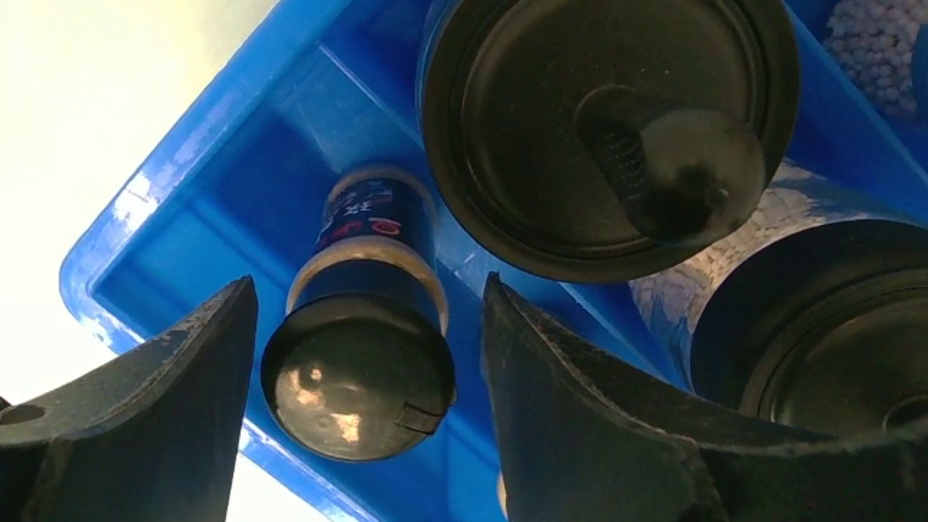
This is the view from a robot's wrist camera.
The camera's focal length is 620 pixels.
the blue tray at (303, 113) ahead of fingertips along the gripper's axis	84 mm.
left or right from the fingertips to the blue tray	Left.
